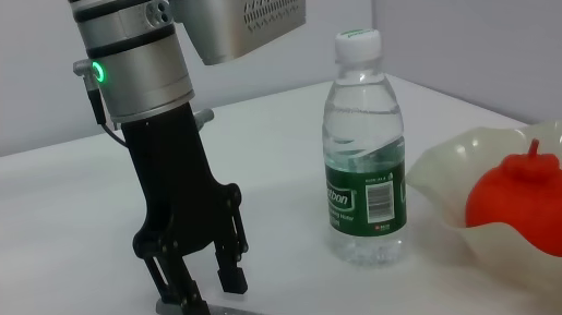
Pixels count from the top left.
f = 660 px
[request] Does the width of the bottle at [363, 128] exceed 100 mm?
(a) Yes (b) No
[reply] (b)
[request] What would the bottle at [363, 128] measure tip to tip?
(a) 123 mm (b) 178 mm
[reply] (b)
